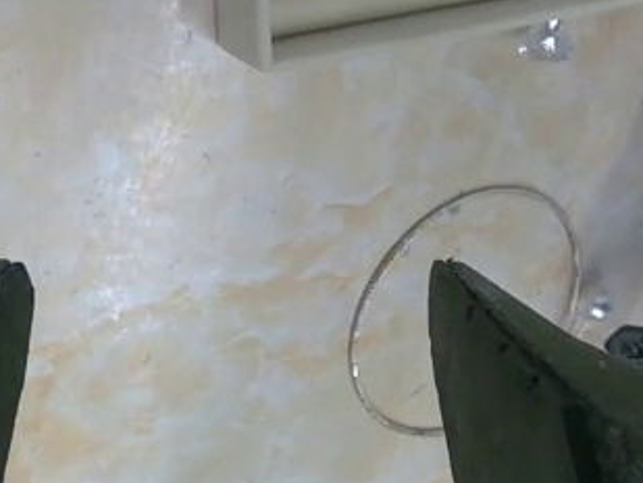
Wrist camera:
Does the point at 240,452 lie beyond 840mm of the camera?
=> no
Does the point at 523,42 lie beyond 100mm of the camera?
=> yes
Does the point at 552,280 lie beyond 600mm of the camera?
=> no
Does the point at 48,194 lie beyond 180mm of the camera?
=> yes
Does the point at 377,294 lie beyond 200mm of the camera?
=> yes
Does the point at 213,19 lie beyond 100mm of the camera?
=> yes
